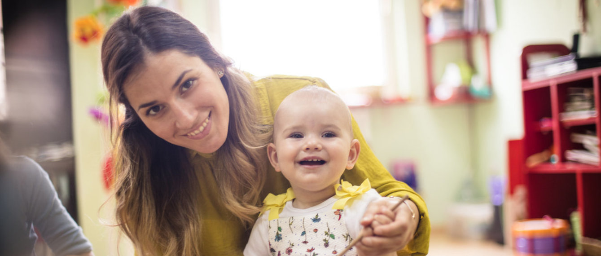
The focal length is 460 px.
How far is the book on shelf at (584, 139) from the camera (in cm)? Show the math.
Endpoints: (569, 136), (598, 140)
Physical size ≈ 14.2 cm
Size in the image = √((598 − 569)² + (140 − 136)²) = 29 px
Distance = focal length × physical size ÷ size in the image = 460 × 14.2 ÷ 29 = 225.2 cm
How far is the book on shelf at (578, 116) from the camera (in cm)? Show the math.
Endpoints: (560, 116), (596, 113)
Physical size ≈ 17.5 cm
Size in the image = √((596 − 560)² + (116 − 113)²) = 36 px
Distance = focal length × physical size ÷ size in the image = 460 × 17.5 ÷ 36 = 223.6 cm
